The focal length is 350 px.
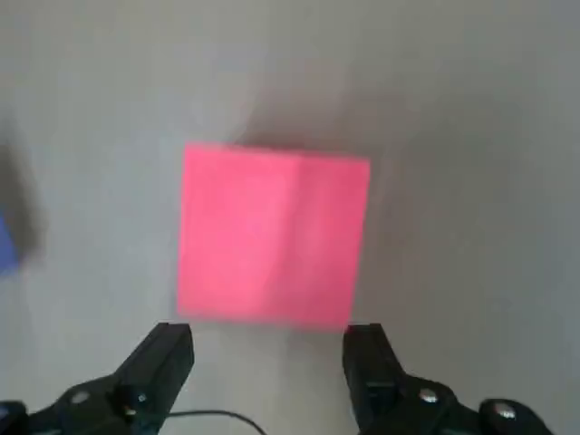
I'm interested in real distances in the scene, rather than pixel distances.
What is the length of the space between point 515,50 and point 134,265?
0.703ft

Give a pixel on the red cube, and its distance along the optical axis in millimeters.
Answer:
(271,235), 117 millimeters

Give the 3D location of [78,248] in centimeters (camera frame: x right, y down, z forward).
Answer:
(-10.9, 1.4, 17.7)

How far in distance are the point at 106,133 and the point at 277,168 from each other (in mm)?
104

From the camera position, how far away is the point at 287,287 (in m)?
0.12

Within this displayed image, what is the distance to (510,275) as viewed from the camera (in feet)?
0.60

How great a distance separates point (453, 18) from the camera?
0.531 ft

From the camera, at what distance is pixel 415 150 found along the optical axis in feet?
0.56

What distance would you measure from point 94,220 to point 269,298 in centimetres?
11.0

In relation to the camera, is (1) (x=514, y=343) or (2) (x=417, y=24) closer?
(2) (x=417, y=24)

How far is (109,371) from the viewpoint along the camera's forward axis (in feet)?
0.62

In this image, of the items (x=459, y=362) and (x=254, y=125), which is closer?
(x=254, y=125)

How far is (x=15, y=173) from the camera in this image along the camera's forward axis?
0.558 feet

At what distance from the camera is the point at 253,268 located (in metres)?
0.12

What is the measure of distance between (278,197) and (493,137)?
123 mm

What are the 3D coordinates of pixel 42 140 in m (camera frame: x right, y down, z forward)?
(-0.121, -0.039, 0.168)

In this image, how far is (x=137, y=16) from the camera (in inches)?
6.28

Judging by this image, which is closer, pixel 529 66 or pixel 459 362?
pixel 529 66
